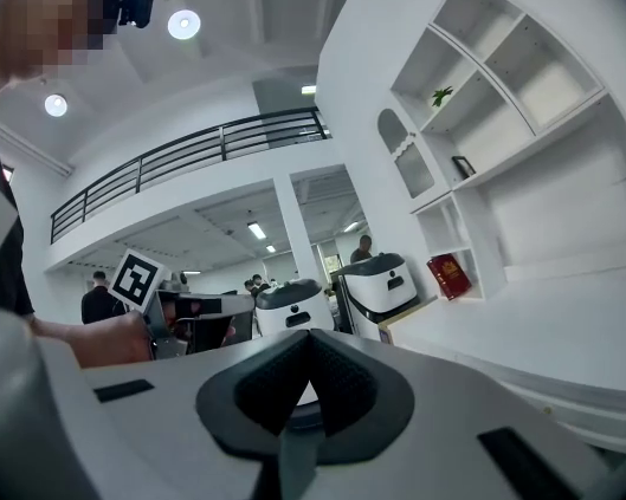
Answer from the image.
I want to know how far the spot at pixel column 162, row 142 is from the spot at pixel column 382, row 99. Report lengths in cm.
361.6 centimeters
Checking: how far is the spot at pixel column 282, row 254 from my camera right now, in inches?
222.1 inches
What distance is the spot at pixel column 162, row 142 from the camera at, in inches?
91.1 inches
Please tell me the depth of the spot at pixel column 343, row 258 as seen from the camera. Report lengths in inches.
211.8 inches
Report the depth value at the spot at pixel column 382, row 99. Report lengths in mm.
786 millimeters
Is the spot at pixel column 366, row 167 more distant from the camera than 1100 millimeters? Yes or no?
yes
